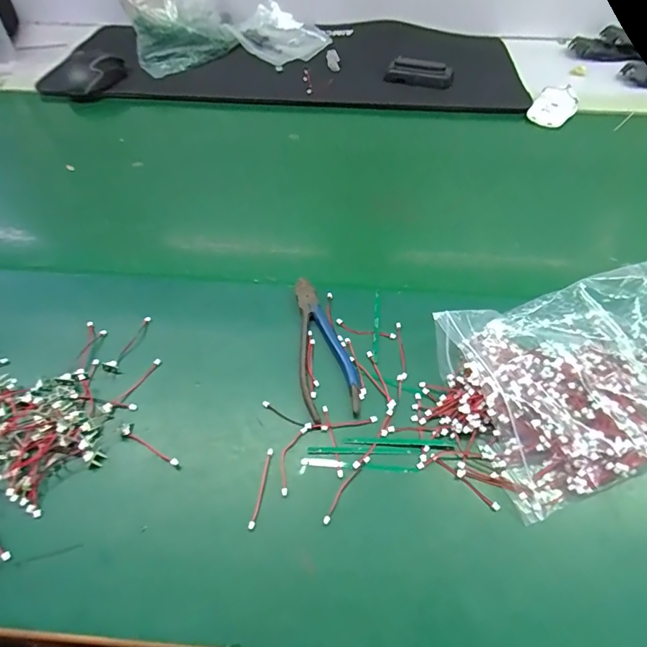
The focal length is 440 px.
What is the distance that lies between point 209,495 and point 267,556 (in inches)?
2.39

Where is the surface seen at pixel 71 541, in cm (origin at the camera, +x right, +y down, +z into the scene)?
(-17.7, 15.3, 31.1)

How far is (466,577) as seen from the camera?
0.973 feet

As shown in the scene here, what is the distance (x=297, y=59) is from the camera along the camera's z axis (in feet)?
2.63

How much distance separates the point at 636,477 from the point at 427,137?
1.670ft

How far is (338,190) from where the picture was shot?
0.70m

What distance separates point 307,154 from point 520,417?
19.35 inches

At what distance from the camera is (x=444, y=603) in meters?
0.29

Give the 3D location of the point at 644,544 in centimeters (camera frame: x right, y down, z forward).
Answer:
(22.3, 15.4, 30.8)

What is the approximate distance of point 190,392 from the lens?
1.237ft

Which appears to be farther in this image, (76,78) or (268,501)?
(76,78)

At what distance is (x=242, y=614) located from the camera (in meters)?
0.28

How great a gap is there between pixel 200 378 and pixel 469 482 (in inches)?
9.19

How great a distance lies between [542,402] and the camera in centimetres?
34.4

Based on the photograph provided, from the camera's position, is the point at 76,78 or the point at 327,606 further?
the point at 76,78

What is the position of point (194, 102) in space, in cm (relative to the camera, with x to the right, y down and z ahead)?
(-20.7, -35.5, 71.0)

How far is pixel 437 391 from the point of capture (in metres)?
0.37

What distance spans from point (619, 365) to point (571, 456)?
10.4 centimetres

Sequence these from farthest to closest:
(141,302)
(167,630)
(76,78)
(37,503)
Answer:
(76,78)
(141,302)
(37,503)
(167,630)

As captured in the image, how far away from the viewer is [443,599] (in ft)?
0.95

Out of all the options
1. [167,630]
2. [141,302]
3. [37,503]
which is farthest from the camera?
[141,302]

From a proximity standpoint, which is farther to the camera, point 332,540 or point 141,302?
point 141,302

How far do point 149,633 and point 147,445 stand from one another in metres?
0.12
